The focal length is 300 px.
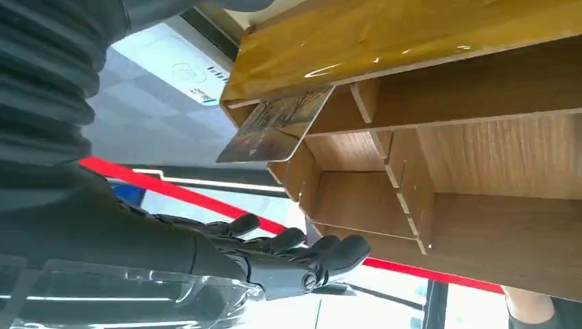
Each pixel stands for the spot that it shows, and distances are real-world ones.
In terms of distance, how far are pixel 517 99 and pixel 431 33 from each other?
43 millimetres

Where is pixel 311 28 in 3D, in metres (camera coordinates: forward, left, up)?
(0.168, -0.011, 0.079)

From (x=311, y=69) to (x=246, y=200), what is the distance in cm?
360.2

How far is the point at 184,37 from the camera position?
20.6cm

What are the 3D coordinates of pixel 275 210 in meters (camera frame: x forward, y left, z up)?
(3.419, 0.182, -0.510)

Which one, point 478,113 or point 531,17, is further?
point 478,113

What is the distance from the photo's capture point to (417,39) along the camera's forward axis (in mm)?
119

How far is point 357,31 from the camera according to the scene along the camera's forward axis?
143mm

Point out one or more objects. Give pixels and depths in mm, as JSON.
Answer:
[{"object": "card", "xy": [274, 127], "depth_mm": 149}]

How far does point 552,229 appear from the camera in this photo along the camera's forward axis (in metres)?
0.185

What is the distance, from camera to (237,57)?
8.39 inches

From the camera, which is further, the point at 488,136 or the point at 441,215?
the point at 441,215

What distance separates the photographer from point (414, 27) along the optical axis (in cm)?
12.2

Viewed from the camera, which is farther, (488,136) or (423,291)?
(423,291)

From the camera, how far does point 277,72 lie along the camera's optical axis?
175mm

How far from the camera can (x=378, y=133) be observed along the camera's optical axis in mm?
162

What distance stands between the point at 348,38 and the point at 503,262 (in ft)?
0.567

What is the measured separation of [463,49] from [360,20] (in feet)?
0.180
